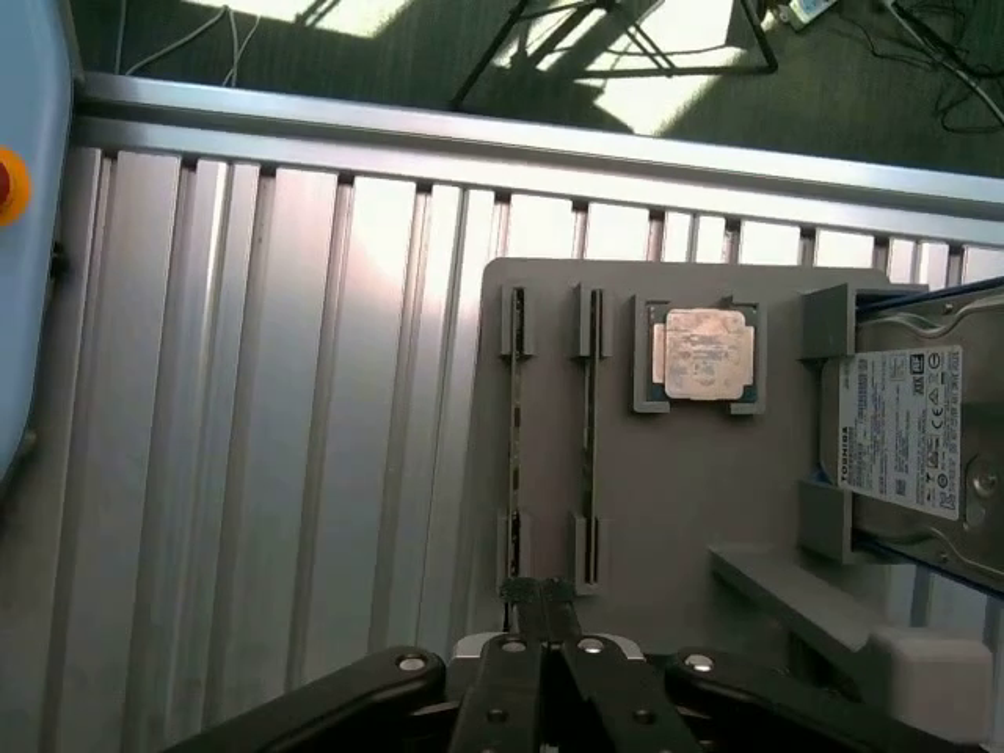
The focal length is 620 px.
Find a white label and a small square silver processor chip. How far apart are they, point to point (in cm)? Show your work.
White label: pixel (910, 433), depth ≈ 23.9 cm
Small square silver processor chip: pixel (708, 355), depth ≈ 29.7 cm
Difference in the image plane ≈ 6.9 cm
Depth difference = 29.7 − 23.9 = 5.8 cm
Total distance = √(difference in the image plane² + depth difference²) = √(6.9² + 5.8²) = 9.0 cm
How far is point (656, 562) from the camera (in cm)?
30.9
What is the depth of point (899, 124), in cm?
119.1
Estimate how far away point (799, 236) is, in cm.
32.1
